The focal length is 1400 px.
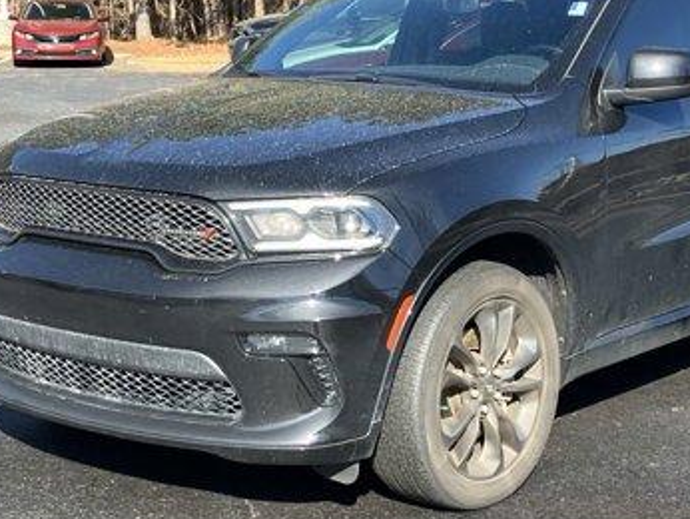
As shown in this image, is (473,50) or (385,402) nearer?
(385,402)

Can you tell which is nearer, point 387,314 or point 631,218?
point 387,314

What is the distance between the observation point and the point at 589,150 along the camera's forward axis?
4.71 metres

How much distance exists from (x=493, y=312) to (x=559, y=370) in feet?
1.40

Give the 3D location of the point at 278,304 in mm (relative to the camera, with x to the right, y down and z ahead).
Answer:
(-187, 126, 3954)

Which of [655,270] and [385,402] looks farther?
[655,270]

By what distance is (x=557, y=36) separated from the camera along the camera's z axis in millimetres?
4988

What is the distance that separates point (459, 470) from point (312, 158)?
111cm

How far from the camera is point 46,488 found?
15.4 feet

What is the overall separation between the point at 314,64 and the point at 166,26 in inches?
1802

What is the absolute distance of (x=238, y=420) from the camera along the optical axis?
4100 mm

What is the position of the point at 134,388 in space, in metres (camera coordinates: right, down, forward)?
(-0.63, 0.38, 4.22)

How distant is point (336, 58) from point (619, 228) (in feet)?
4.60

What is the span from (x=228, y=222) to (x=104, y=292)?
17.1 inches

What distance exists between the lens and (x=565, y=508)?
4517 millimetres

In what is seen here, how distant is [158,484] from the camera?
4.72m

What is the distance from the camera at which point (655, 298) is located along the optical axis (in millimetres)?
5074

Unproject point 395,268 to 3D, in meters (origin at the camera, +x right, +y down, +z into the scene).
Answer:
(0.15, 0.03, 4.05)

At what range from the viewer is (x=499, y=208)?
4.33 metres

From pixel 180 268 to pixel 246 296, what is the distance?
0.76 feet

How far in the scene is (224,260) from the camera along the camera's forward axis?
4030 millimetres
